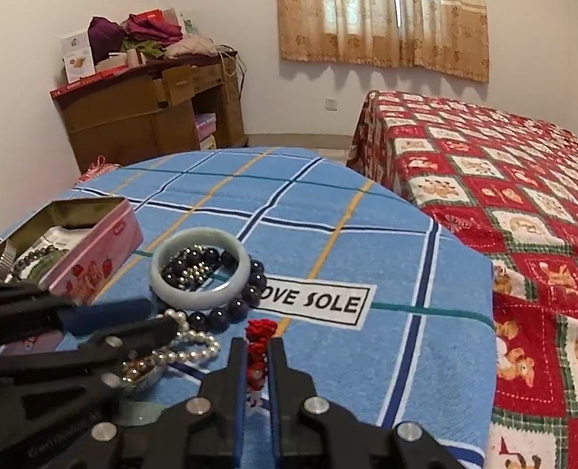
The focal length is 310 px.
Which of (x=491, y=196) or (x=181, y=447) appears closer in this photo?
(x=181, y=447)

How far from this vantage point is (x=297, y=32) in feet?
5.689

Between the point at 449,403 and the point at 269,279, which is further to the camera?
the point at 269,279

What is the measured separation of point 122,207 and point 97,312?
0.146 m

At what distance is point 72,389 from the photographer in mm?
76

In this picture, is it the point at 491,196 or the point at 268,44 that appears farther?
the point at 268,44

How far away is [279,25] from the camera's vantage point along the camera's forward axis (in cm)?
172.6

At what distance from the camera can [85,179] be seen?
1.059m

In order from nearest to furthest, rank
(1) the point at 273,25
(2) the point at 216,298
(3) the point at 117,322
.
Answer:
(3) the point at 117,322
(2) the point at 216,298
(1) the point at 273,25

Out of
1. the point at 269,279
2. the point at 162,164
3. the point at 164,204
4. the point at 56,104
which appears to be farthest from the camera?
the point at 56,104

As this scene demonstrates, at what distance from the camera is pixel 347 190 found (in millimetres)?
310

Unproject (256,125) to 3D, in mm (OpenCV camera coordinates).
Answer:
(-231, -850, 2254)

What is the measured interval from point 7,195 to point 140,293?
1.247 meters

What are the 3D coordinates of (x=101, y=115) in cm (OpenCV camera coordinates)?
(-82.1, -57.2, 111.1)

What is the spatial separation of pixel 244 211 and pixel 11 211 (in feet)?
4.144

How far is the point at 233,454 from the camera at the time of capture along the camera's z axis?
0.189 feet

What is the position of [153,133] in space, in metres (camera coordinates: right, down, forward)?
(-0.558, -0.444, 1.150)

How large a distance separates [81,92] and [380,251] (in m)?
1.456

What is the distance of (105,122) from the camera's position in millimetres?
1127

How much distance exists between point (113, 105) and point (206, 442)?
55.20 inches

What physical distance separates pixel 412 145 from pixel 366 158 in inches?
31.07

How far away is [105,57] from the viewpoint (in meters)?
1.108

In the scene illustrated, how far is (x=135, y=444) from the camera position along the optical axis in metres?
0.055
